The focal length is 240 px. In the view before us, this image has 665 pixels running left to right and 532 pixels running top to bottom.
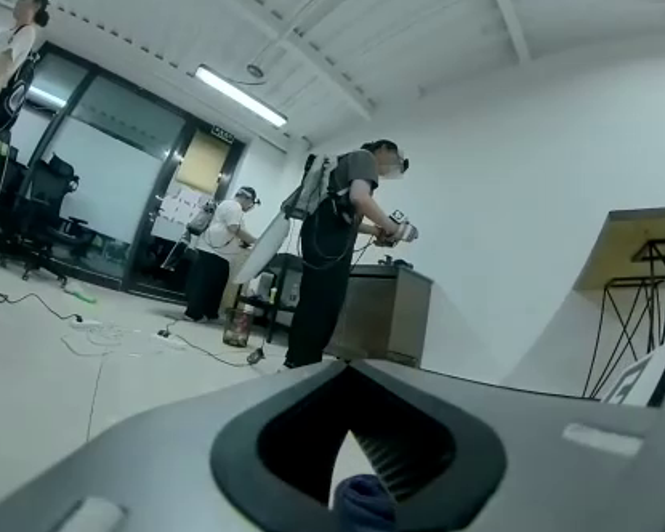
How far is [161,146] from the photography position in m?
2.60

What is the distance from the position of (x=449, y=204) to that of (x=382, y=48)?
1.72 metres

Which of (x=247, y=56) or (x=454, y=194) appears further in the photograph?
(x=247, y=56)

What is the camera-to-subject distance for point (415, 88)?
219.9cm

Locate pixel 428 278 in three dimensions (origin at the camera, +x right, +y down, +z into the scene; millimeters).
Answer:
(656, 88, 1586)

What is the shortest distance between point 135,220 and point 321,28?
118.04 inches

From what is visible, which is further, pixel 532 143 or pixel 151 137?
pixel 151 137

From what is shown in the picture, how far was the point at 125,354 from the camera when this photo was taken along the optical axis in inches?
34.43

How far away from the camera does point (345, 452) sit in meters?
0.65

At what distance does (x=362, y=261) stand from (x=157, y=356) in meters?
1.72

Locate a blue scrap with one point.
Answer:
(366, 503)

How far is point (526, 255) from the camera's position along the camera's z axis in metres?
1.24

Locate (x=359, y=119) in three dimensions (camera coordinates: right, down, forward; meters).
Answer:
(0.351, -1.916, 2.817)

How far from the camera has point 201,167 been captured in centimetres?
297.6

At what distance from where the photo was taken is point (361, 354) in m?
1.39

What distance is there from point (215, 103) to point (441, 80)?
2.89 m

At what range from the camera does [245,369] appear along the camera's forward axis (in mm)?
1241
